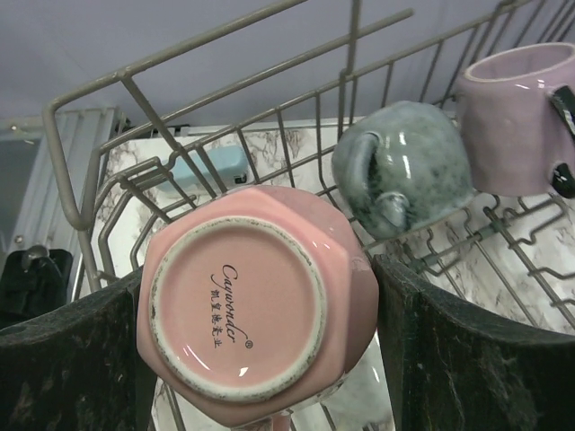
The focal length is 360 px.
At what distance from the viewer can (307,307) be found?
3.66 inches

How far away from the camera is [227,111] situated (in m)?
0.449

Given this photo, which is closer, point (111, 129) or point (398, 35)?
point (398, 35)

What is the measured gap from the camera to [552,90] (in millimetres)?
216

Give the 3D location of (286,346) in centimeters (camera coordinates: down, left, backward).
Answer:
(3.4, 0.1, -9.3)

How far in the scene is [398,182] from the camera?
230 mm

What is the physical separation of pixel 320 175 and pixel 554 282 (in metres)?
0.241

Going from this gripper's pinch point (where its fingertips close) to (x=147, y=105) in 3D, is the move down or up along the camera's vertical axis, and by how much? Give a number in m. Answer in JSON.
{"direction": "up", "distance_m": 0.073}

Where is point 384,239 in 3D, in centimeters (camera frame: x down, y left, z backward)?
(1.4, -6.0, -22.1)

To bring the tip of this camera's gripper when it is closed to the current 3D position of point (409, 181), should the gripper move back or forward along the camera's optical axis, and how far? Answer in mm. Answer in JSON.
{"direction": "forward", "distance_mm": 80}

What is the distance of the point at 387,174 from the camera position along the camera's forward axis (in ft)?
0.758

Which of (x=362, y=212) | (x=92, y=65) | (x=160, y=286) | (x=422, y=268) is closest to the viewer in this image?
(x=160, y=286)

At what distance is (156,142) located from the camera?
432 mm

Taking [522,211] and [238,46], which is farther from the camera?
[238,46]

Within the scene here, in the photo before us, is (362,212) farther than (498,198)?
No

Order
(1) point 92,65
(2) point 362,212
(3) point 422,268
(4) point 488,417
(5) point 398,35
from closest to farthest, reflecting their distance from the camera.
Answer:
1. (4) point 488,417
2. (2) point 362,212
3. (3) point 422,268
4. (5) point 398,35
5. (1) point 92,65

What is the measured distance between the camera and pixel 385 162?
0.230 metres

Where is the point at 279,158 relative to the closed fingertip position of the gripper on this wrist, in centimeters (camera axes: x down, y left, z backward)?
(-8.6, 0.4, -25.9)

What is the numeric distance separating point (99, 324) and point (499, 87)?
261 mm

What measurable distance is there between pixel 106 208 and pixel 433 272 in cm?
35.4

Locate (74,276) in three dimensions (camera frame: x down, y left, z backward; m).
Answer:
(0.063, 0.229, -0.372)

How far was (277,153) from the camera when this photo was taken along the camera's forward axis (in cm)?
41.1

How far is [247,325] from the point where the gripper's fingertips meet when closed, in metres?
0.055

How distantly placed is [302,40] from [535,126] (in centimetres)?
23.1

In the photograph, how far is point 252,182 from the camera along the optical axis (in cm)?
37.6

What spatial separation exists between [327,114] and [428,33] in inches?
5.55

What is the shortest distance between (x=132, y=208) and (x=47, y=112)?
26.2 centimetres
